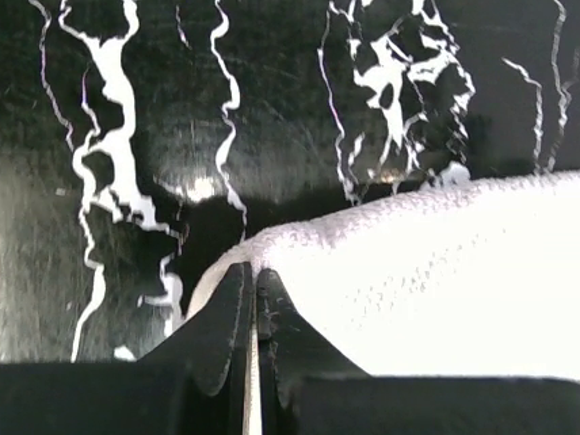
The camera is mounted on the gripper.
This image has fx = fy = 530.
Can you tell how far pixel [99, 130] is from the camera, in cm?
It's about 16.7 centimeters away.

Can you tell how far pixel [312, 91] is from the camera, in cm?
It's about 18.9 centimeters away.

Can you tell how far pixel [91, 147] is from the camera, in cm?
It's about 16.7 centimeters away.

